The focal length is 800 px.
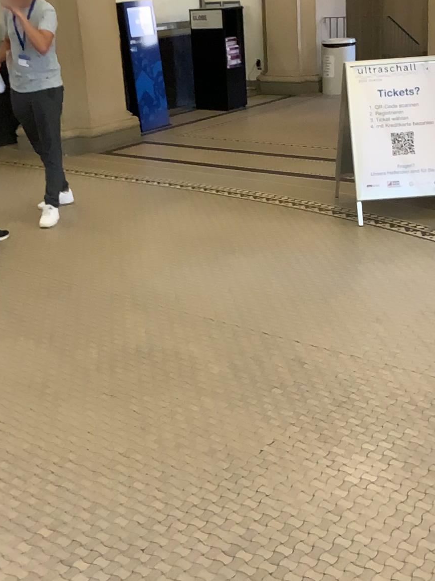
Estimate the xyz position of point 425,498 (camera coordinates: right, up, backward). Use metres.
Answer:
(0.63, -0.62, -2.47)

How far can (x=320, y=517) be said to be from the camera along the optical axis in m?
2.42

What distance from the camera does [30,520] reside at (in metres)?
2.48

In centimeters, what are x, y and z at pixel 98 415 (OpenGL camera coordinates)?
(-44, -46, -304)

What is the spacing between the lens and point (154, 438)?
113 inches

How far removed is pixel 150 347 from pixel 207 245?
1.38 metres

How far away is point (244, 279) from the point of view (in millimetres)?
4284

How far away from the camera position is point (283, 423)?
115 inches

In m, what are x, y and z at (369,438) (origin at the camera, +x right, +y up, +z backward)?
(0.52, -0.50, -2.80)

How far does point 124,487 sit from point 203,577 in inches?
19.7

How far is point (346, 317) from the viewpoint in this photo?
3.76 metres

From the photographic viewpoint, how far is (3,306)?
13.5ft

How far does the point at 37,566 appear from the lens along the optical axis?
2298 millimetres

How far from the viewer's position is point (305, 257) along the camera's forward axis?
4573 mm
